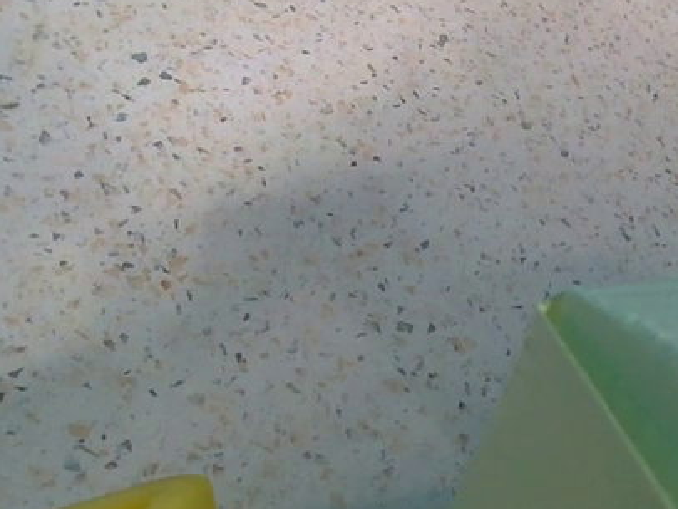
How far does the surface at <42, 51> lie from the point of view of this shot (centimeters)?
18.0 centimeters
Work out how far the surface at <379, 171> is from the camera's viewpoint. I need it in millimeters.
197 millimeters
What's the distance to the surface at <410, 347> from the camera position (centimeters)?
17.0 centimeters
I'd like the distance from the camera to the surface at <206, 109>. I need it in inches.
7.4 inches
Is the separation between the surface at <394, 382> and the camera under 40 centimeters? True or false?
true
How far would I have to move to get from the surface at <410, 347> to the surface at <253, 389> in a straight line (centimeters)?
4.3 centimeters
